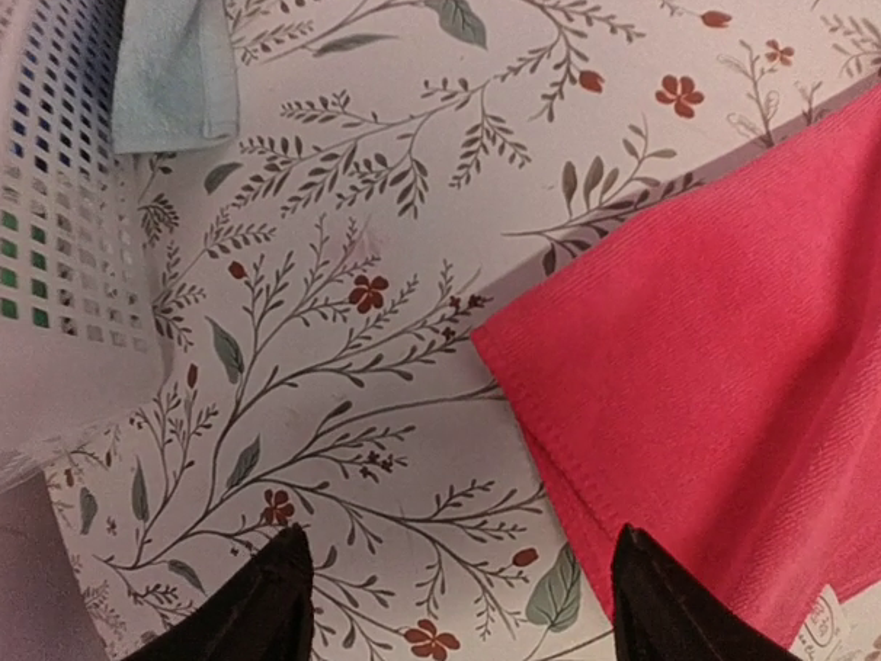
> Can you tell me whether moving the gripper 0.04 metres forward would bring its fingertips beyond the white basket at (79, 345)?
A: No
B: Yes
A: No
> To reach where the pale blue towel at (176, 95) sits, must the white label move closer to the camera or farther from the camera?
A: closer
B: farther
B: farther
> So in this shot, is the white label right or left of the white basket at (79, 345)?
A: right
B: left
A: right
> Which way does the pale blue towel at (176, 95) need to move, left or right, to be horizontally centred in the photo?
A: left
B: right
B: right
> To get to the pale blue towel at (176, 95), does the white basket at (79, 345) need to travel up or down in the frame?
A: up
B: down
A: up
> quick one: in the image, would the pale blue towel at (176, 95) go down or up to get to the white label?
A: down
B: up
A: down
